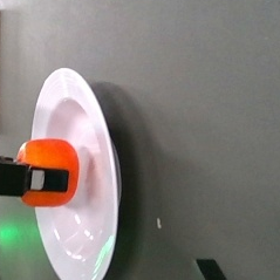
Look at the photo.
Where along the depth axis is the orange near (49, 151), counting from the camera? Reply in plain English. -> That's 44.8 cm.
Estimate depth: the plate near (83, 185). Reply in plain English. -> Roughly 47.1 cm from the viewpoint.
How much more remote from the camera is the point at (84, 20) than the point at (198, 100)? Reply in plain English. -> Depth difference is 15.2 cm.
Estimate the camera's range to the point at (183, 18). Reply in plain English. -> It's roughly 33.2 cm from the lens.
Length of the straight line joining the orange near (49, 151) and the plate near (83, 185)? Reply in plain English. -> About 5.3 cm apart.
